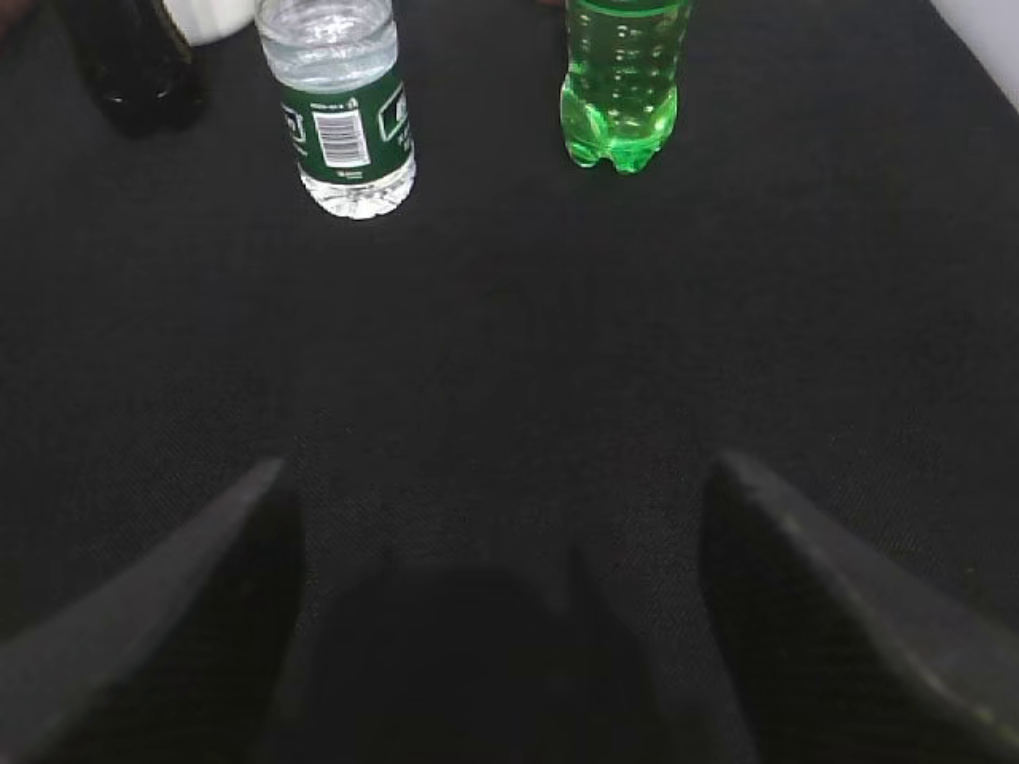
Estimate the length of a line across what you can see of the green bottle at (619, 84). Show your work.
True size ≈ 5.5 cm
Endpoints: (564, 82), (677, 88)
Apparent size = √((677 − 564)² + (88 − 82)²) = 113 px
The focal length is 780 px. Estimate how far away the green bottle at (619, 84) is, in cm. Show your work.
Distance from the camera = focal length × true size / apparent size = 780 × 5.5 / 113 = 38.0 cm
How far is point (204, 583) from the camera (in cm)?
8.4
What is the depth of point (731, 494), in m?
0.106
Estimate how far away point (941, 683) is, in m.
0.064
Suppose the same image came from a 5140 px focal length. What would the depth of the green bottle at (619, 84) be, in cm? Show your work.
Distance from the camera = focal length × true size / apparent size = 5140 × 5.5 / 113 = 250.2 cm
